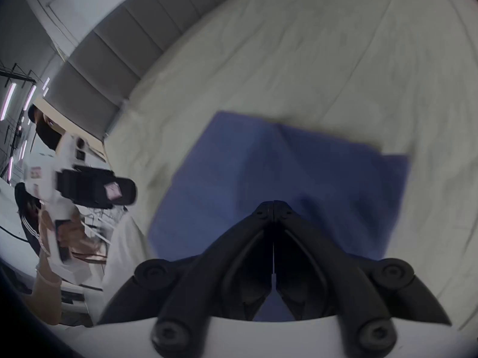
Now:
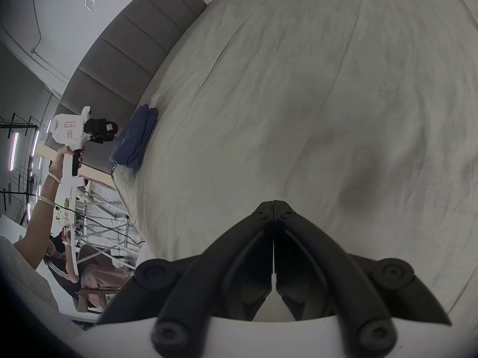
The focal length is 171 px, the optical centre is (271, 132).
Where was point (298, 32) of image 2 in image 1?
[316, 40]
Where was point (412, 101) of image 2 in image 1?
[407, 119]
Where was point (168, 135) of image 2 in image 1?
[171, 111]
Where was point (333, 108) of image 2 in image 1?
[337, 112]
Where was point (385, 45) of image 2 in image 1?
[392, 67]
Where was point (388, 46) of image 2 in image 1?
[395, 69]
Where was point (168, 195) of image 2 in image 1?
[161, 169]
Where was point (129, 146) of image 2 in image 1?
moved
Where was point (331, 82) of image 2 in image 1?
[338, 90]
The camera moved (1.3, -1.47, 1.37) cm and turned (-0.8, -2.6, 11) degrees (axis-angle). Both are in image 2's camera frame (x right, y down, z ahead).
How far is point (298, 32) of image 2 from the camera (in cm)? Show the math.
In image 1: (316, 40)
Lens distortion: too large to triangulate
Depth by eye ≈ 24.8 cm
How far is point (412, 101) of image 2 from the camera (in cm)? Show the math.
In image 1: (407, 119)
Lens distortion: too large to triangulate
Depth by eye ≈ 13.0 cm
